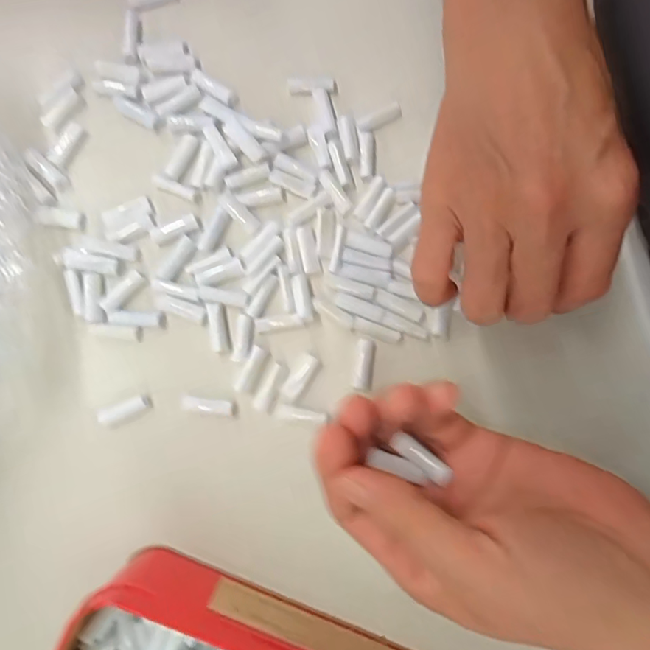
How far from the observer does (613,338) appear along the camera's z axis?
262 millimetres

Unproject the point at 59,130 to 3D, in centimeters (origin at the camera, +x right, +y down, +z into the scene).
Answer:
(-14.9, -11.0, 27.3)

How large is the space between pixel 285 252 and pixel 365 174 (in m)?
0.061

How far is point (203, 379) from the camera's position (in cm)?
26.0

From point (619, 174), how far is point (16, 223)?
271 millimetres

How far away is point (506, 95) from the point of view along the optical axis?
0.190 m

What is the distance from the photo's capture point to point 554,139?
0.183m

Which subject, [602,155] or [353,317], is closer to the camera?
[602,155]

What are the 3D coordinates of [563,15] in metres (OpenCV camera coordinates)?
(0.092, -0.120, 0.187)

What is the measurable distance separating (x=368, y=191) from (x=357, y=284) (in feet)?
0.167

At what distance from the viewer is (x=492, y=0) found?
19.0 cm

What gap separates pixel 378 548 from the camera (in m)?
0.196

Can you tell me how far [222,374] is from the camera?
259 mm

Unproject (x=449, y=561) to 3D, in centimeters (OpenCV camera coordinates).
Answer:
(4.2, 8.0, 16.3)

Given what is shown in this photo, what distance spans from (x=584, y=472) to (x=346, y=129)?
0.205 meters

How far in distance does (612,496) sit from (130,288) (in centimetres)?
24.1

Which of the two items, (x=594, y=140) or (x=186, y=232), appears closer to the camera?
(x=594, y=140)

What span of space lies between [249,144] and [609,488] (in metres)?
0.232

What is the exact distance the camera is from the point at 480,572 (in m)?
0.159

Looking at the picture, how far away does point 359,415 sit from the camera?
0.639 ft
